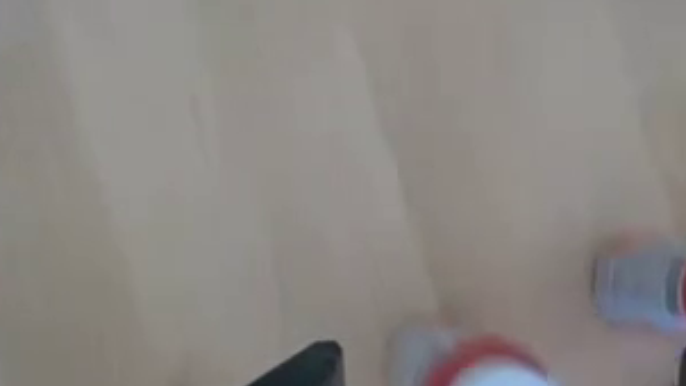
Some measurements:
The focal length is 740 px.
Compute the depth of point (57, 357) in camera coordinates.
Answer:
24.4 cm
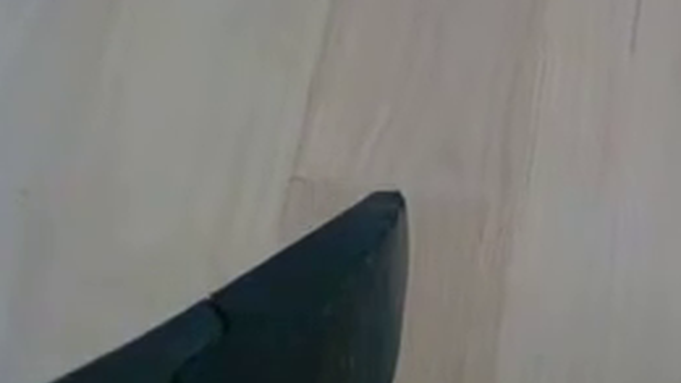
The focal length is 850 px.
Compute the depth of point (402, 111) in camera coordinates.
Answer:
17.9 cm
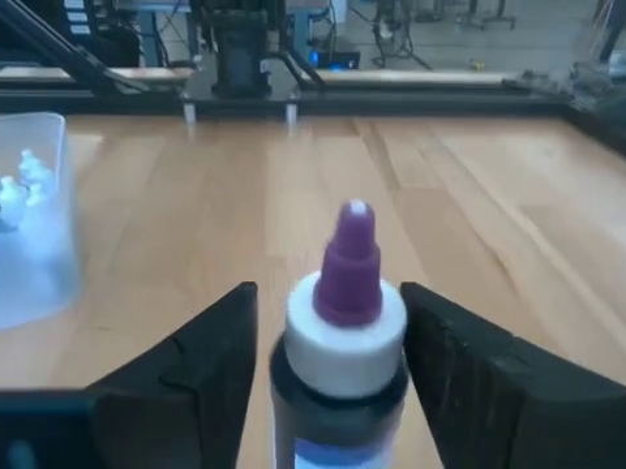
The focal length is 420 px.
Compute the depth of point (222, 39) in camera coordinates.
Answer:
42.1 cm
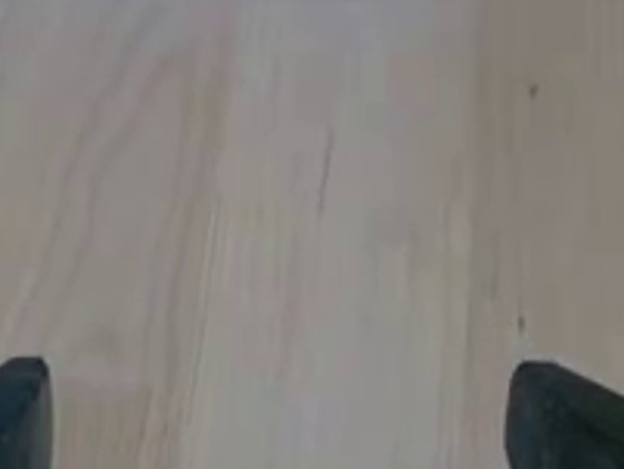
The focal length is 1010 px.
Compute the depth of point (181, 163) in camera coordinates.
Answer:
18.7 cm
